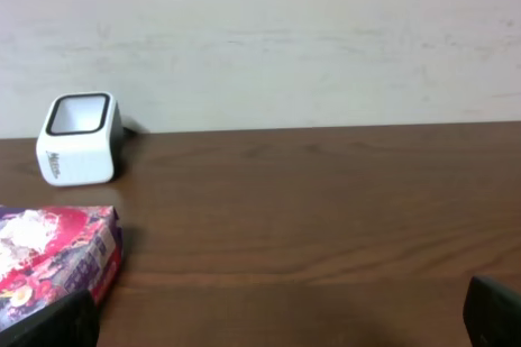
Question: Give the lateral move that would center the gripper on the wrapper. A rough figure will do. Tell me briefly.
Answer: Estimate: 181 millimeters to the left.

Question: Say the depth of the wrapper. A rough figure will do. Tell me briefly.
Answer: Around 274 millimeters.

